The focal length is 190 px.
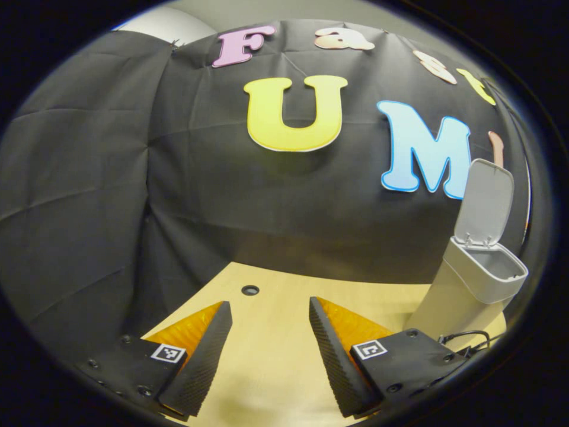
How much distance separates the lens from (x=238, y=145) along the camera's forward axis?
21.73 inches

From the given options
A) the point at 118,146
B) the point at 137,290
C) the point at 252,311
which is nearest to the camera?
the point at 252,311

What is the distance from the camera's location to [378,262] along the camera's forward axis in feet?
1.732

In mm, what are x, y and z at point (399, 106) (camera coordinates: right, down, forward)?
(363, -367, 399)

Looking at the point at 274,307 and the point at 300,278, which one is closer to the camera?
the point at 274,307

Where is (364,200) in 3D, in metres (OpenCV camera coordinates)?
(0.230, -0.043, 0.501)

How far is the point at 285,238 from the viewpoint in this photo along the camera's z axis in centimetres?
58.4

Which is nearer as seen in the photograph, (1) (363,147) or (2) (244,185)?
(1) (363,147)

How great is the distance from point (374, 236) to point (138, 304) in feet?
3.411

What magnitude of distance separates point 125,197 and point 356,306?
951mm

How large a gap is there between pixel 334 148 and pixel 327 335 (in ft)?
1.681

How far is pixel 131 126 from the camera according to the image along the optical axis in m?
0.531

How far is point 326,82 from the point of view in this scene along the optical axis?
0.458 m

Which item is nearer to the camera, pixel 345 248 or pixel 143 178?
pixel 345 248

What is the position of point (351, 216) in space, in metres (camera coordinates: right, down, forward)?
(0.196, 0.010, 0.520)

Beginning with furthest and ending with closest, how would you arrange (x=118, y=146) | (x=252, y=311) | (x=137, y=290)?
(x=137, y=290) > (x=118, y=146) > (x=252, y=311)

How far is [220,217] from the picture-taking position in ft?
2.044

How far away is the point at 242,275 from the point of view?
579 mm

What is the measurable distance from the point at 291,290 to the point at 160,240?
0.638 metres

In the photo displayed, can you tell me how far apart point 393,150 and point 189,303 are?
29.31 inches

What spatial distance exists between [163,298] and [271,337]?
772 millimetres

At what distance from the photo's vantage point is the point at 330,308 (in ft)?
0.394

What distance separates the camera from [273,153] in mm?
534
